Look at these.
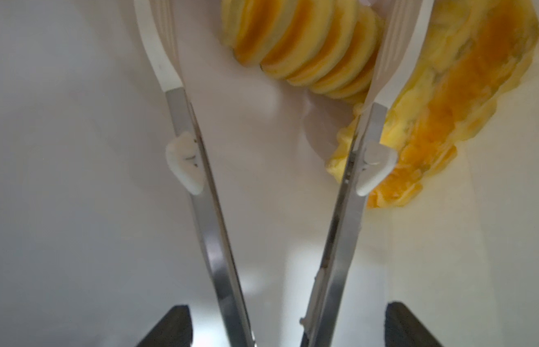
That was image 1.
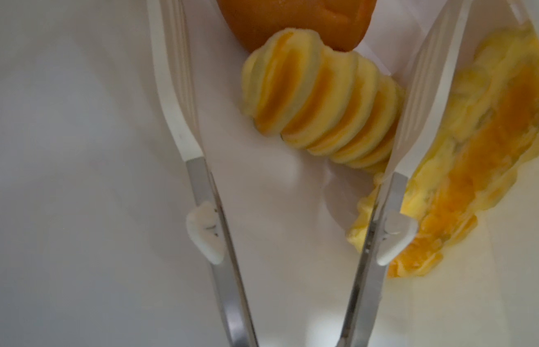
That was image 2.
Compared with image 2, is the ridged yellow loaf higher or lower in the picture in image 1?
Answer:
Higher.
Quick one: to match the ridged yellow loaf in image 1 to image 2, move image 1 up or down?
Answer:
Down.
